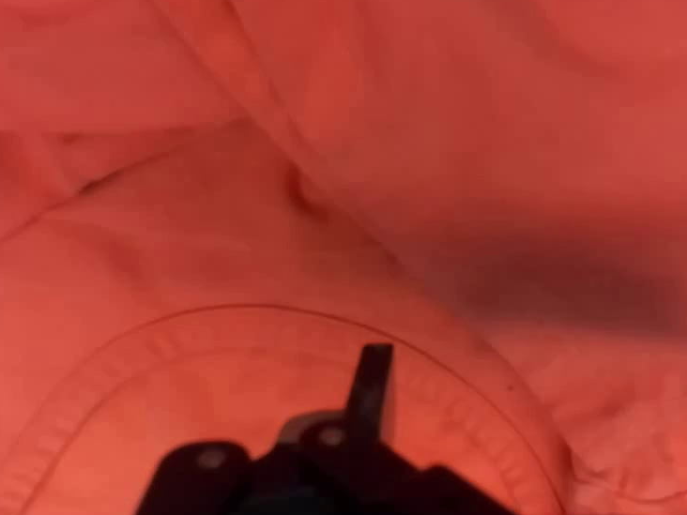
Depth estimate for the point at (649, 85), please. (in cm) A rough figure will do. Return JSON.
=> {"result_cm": 16}
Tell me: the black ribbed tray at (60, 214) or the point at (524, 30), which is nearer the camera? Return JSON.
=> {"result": null}
